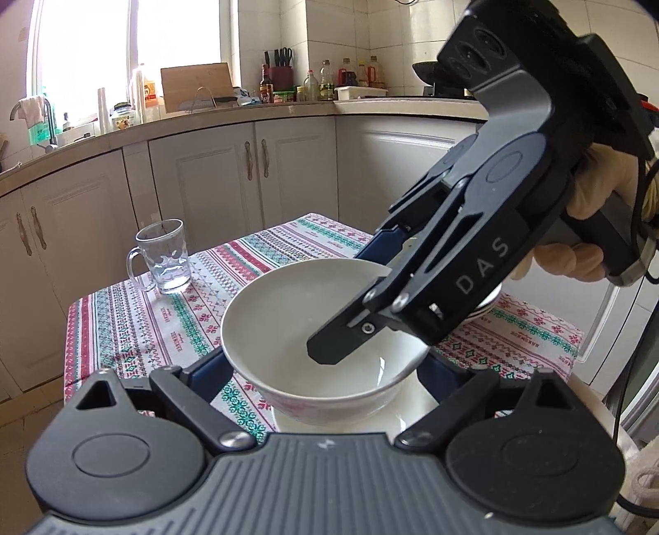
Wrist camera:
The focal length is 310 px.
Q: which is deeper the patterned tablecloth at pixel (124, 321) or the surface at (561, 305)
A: The surface at (561, 305).
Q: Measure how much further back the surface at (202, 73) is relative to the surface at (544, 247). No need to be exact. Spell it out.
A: One hundred three centimetres.
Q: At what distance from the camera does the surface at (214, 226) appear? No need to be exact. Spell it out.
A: One hundred four centimetres.
